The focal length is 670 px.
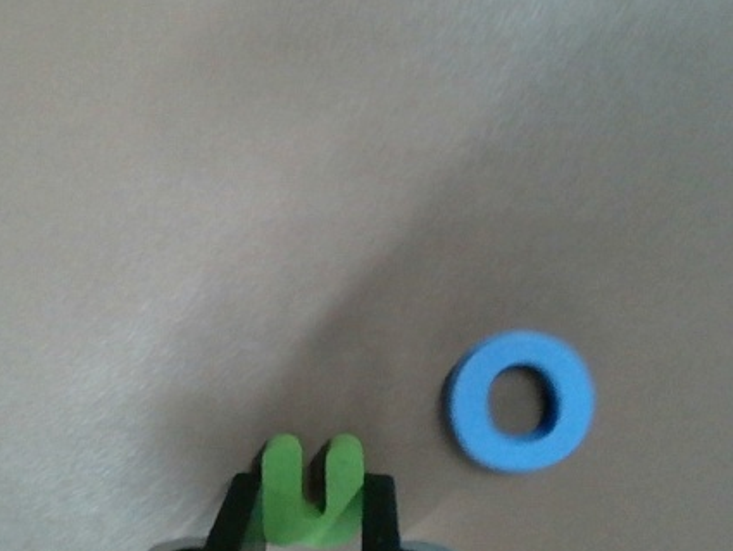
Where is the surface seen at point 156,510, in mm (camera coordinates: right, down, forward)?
(-50, 56, 158)

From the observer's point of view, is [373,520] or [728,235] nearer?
[373,520]

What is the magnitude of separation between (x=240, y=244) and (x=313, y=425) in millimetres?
46

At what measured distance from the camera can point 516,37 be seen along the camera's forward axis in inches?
6.06

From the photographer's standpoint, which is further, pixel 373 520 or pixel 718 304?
pixel 718 304

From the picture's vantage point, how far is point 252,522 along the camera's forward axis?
140 mm

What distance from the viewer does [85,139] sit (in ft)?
0.498

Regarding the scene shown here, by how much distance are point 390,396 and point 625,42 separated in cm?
9.8

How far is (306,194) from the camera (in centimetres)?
15.4

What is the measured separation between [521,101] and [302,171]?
0.053 m

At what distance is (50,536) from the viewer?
6.19 inches

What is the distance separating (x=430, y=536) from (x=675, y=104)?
117 mm

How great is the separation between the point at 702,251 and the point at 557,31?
6.2 cm

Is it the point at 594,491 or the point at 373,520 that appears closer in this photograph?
the point at 373,520

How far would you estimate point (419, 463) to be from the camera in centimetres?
15.9

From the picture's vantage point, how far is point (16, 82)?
0.150 m

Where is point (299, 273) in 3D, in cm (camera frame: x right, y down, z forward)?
(-1.6, 0.0, 15.5)

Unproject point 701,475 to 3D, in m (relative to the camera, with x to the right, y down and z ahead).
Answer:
(0.081, 0.048, 0.162)

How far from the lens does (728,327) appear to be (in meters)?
0.160

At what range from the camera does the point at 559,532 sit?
16.2cm
